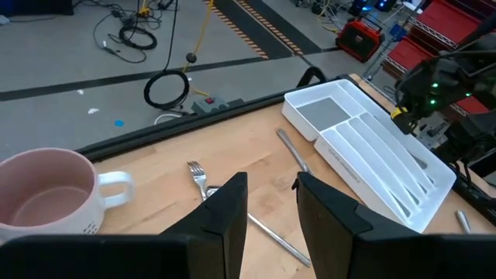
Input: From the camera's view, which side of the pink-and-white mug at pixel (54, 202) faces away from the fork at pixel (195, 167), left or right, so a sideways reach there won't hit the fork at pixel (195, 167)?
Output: Left.
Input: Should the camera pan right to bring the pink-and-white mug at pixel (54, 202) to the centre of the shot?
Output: No.
